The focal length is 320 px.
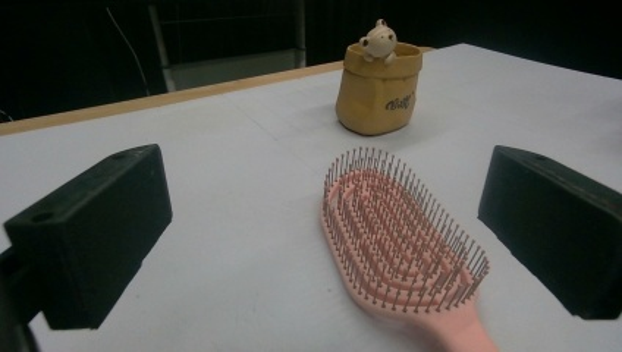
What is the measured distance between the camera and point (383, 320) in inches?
6.46

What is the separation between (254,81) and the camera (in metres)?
0.517

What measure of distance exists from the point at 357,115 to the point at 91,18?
150.0 centimetres

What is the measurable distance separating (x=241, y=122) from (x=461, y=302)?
278 millimetres

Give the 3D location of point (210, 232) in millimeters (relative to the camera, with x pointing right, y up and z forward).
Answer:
(-68, -37, 214)

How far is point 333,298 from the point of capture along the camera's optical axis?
0.174 meters

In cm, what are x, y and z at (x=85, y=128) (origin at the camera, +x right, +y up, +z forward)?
(-24.1, 5.2, 33.8)

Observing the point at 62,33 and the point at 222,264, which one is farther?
the point at 62,33

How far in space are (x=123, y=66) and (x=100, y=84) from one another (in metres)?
0.141

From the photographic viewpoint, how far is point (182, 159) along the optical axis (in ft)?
0.948

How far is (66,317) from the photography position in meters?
0.056

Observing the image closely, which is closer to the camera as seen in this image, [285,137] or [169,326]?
[169,326]

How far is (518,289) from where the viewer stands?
0.589 ft

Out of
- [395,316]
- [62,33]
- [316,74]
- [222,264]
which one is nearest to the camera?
[395,316]

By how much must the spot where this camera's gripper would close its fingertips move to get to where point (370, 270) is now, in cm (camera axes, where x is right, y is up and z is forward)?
(2.8, -5.7, 6.8)

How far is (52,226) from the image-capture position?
5.1 cm

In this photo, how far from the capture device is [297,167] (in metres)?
0.279

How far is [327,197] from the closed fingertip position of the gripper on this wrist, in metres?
0.125

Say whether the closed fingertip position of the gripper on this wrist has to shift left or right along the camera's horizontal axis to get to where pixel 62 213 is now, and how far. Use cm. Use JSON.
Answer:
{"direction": "left", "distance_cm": 4.7}

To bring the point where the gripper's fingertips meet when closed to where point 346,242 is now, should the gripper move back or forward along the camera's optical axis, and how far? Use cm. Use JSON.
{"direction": "forward", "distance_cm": 8.5}

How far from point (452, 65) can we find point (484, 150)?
299 millimetres

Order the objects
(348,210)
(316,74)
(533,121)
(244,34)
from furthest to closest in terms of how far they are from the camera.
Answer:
(244,34), (316,74), (533,121), (348,210)

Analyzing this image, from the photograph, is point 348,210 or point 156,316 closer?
point 156,316

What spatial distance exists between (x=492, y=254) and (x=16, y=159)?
0.394 metres

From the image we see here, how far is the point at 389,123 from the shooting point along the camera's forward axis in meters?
0.321

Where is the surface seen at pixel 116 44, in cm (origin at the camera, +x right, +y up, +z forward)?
(-86.2, 58.3, 139.6)

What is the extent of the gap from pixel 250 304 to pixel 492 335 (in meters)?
0.124
